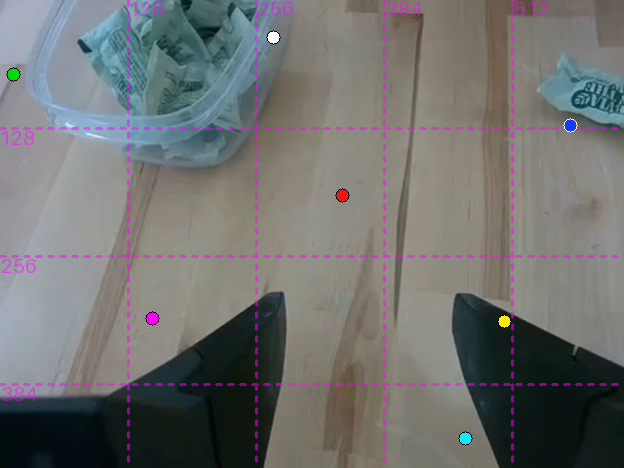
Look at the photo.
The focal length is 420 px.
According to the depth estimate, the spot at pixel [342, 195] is 19.1 centimeters from the camera.
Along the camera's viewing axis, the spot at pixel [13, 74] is 25.1 centimeters out.
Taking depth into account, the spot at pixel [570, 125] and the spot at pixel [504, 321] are 14.6 centimeters apart.
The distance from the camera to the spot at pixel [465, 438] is 14.7 centimeters.
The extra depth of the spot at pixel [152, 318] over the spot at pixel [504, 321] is 9.7 centimeters.
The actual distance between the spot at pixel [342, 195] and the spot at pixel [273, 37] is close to 10.3 centimeters.
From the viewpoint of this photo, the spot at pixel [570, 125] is 18.7 centimeters away.
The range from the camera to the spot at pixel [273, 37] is 23.0 centimeters.
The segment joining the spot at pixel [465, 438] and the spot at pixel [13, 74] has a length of 30.0 centimeters.
